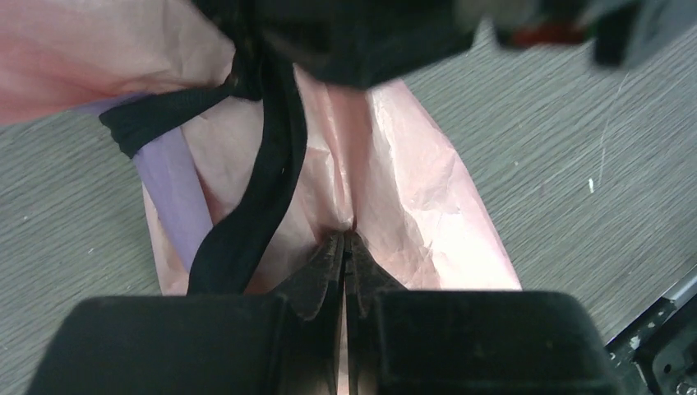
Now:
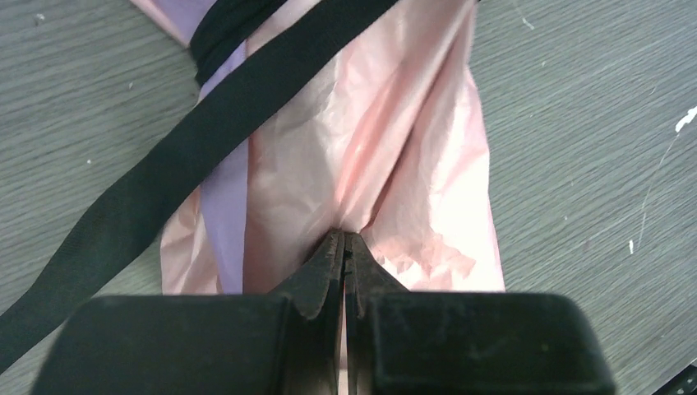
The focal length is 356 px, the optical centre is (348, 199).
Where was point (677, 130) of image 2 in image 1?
hidden
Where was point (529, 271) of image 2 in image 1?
hidden
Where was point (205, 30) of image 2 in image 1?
moved
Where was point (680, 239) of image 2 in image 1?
[645, 172]
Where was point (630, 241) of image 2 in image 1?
[589, 180]
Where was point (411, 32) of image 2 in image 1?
out of view
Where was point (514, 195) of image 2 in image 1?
[456, 145]
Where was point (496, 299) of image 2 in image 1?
on the gripper
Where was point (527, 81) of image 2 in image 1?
hidden
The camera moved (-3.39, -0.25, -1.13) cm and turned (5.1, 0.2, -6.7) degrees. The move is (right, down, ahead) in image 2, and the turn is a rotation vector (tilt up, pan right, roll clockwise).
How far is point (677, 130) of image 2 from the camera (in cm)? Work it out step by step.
Same point in image 1: hidden, so can't triangulate
Estimated depth ≈ 21.7 cm
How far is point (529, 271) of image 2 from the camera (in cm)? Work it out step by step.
Same point in image 1: hidden, so can't triangulate
Estimated depth ≈ 19.1 cm
